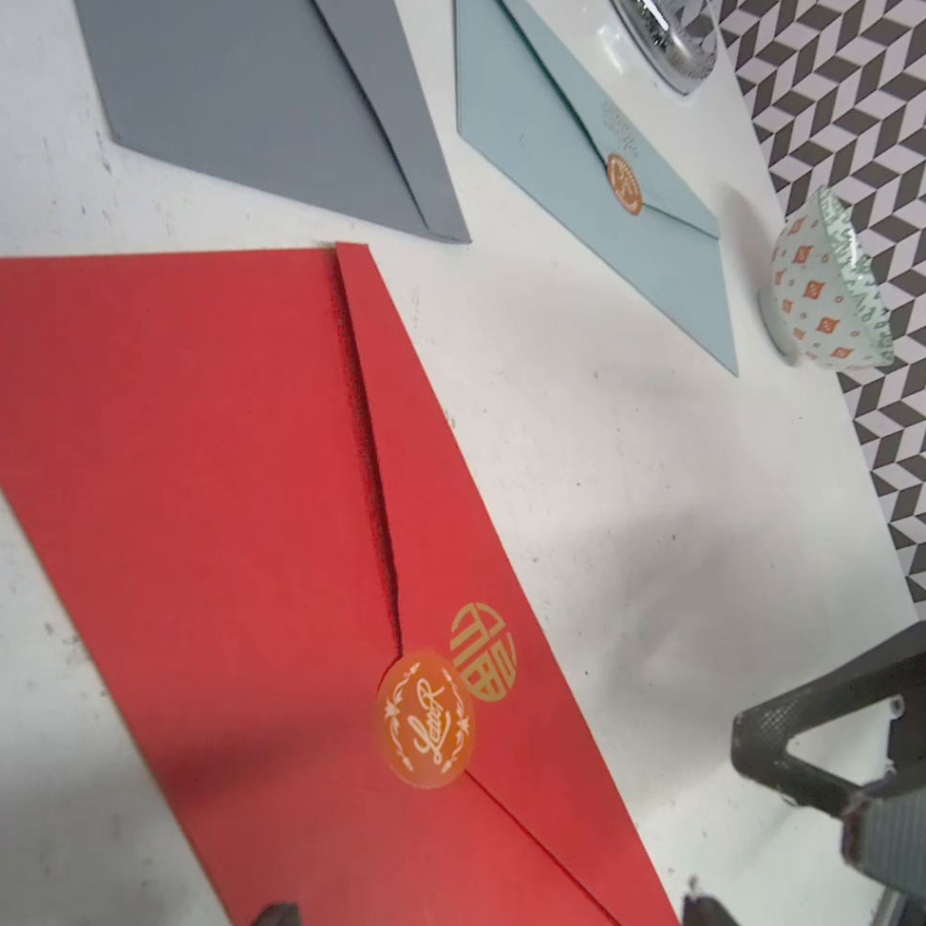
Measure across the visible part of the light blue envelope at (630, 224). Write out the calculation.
Real span ≈ 22.3 cm
Endpoints: (456, 25), (735, 344)
Span in the image = √((735 − 456)² + (344 − 25)²) = 424 px
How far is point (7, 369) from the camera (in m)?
0.115
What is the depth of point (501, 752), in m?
0.173
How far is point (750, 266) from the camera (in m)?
0.451
